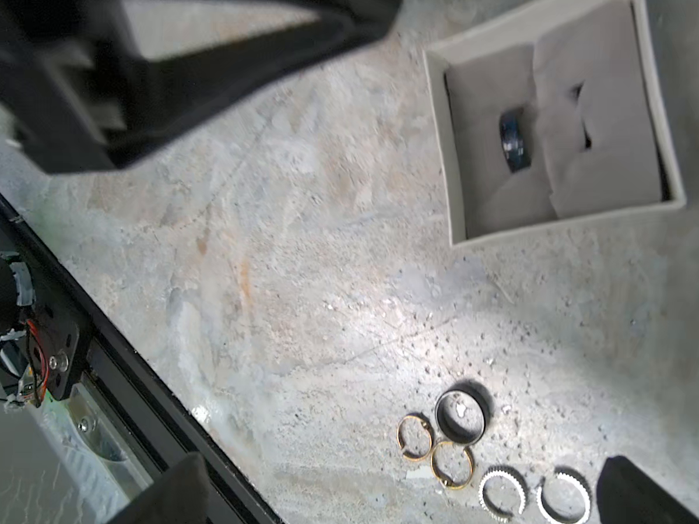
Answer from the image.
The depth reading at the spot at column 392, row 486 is 7.7 inches.
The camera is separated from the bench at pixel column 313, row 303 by 8.6 inches.
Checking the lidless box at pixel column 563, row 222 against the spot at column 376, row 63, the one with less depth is the lidless box at pixel column 563, row 222.
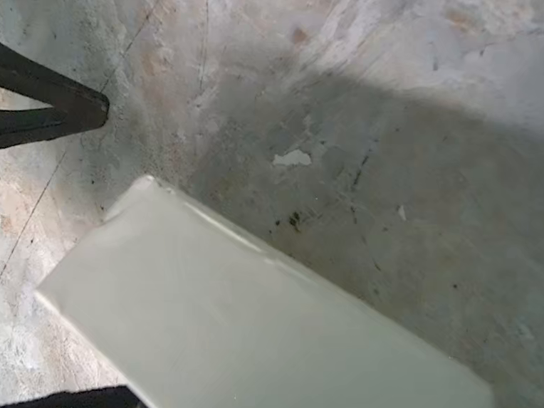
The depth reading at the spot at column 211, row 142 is 6.0 inches.
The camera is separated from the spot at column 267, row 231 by 5.8 inches.
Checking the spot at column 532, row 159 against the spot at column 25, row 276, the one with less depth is the spot at column 532, row 159.
